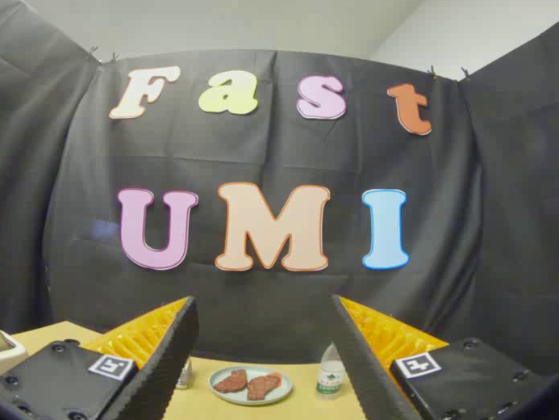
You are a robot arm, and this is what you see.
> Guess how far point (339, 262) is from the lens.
About 810 mm.
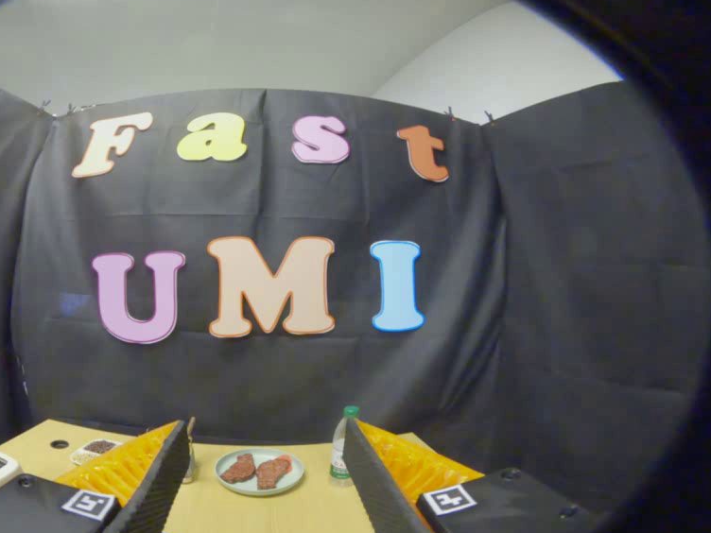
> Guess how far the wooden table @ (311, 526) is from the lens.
About 355 mm.
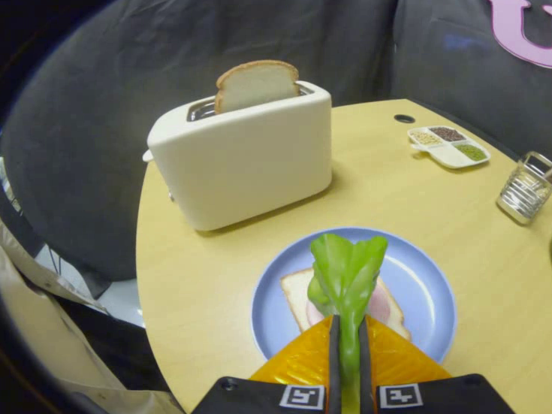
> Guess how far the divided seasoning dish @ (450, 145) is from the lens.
About 387 mm.
